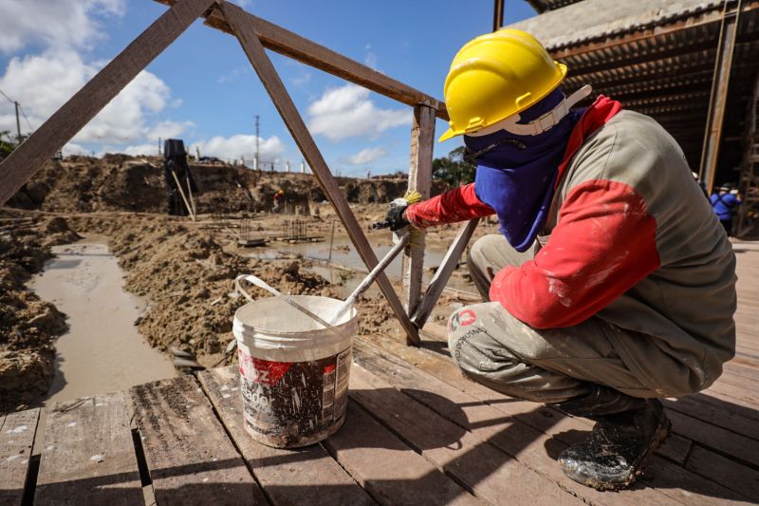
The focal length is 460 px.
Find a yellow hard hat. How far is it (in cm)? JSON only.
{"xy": [497, 80], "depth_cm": 97.1}
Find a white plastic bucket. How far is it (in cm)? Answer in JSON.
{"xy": [293, 366], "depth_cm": 107.4}
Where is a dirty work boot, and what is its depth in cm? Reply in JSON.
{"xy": [613, 438], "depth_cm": 105.1}
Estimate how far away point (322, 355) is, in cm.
108.3
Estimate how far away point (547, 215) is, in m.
1.024
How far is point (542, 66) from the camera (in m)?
0.982
